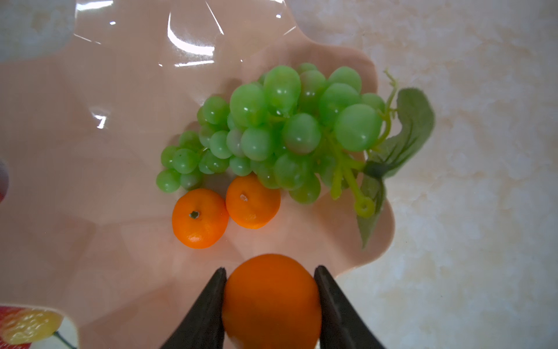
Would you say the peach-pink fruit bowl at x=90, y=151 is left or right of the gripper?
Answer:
left
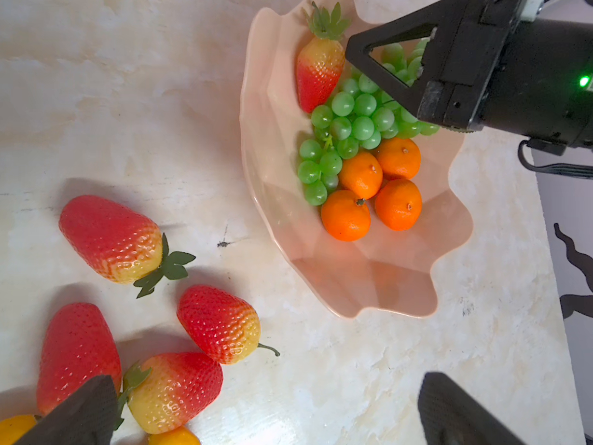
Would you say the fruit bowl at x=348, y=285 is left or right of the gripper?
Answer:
right
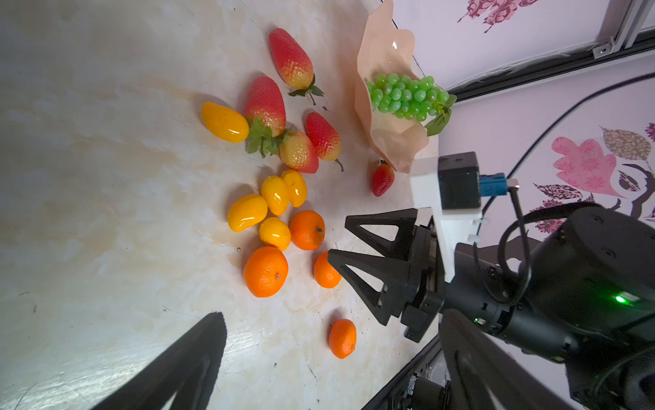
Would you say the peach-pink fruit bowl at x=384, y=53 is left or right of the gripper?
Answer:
right
